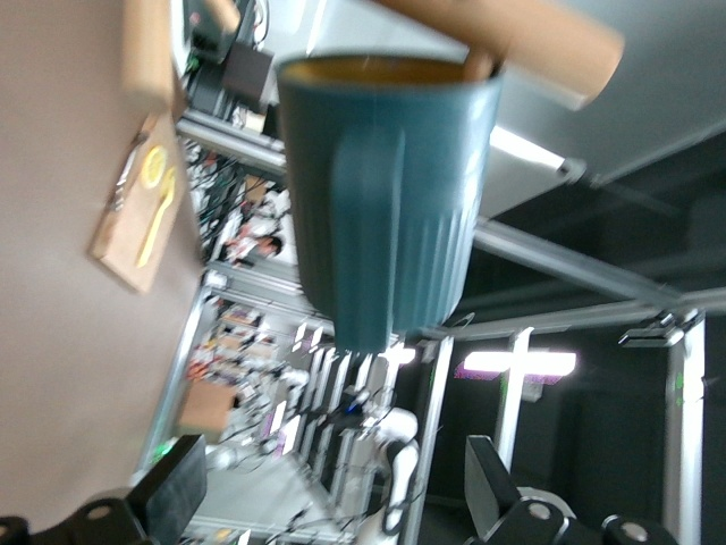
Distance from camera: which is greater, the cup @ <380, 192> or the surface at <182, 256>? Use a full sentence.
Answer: Ranking the cup @ <380, 192> and the surface at <182, 256> by depth, the farther comes out as the surface at <182, 256>.
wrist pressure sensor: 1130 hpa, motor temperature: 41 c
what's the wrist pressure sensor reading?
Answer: 1130 hpa
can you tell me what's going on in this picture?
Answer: a ribbed mug hangs close to the camera by a wooden peg, with gripper fingers at the bottom edge and a busy robot lab behind it.
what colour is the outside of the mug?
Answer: teal blue
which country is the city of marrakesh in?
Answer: marrakesh is in morocco.
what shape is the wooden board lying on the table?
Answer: it's a flat rectangle.
